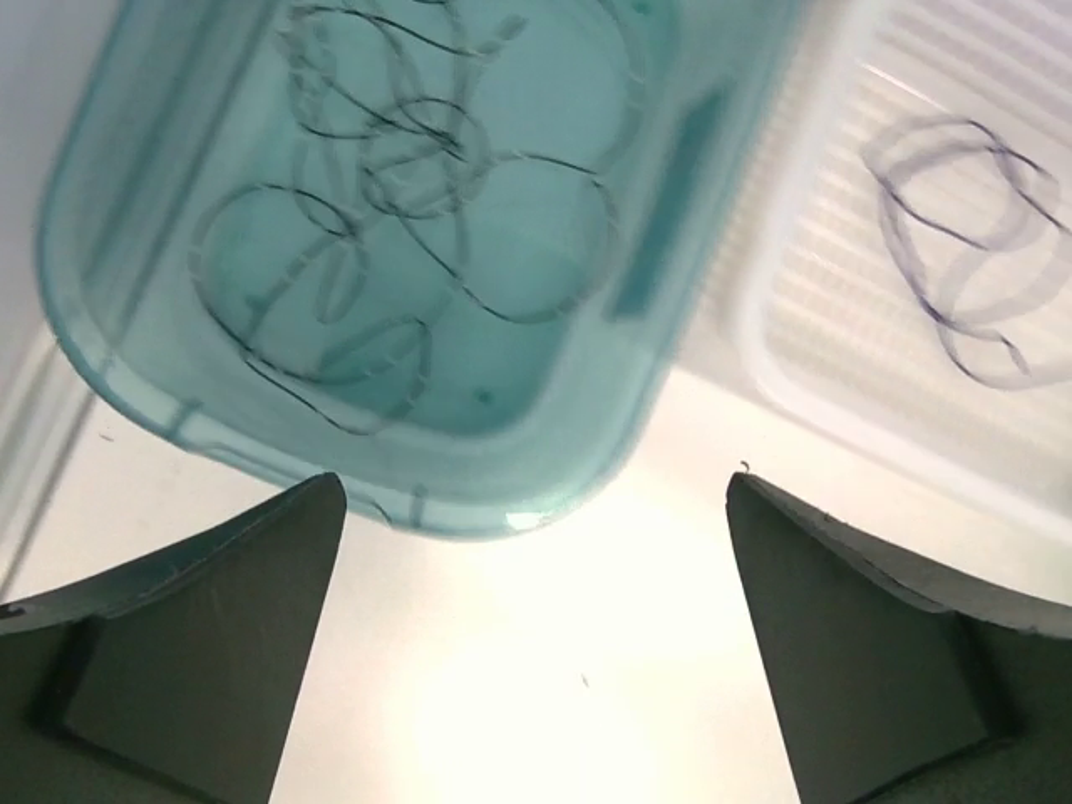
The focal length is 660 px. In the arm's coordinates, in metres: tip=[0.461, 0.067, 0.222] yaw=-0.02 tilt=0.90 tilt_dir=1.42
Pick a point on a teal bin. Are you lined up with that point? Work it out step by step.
Teal bin: pixel (389, 243)
Going straight down, the gripper lands at: (477, 447)
Error right in the image ≈ -0.046 m
Error up in the image ≈ 0.107 m
Image right, in the arm's axes = (cos(yaw), sin(yaw)) = (cos(-0.02), sin(-0.02)) = (1.000, -0.020)
Image up, in the arm's axes = (-sin(yaw), cos(yaw)) = (0.020, 1.000)
Move = error right × image right + error up × image up = -0.046 × (1.000, -0.020) + 0.107 × (0.020, 1.000) = (-0.044, 0.108) m
Goal = tip + move = (0.461, 0.067) + (-0.044, 0.108) = (0.417, 0.175) m
Length of the move = √((-0.044)² + 0.108²) = 0.117 m
Lined up (within 0.02 m)? 0.117 ≥ 0.02, so no
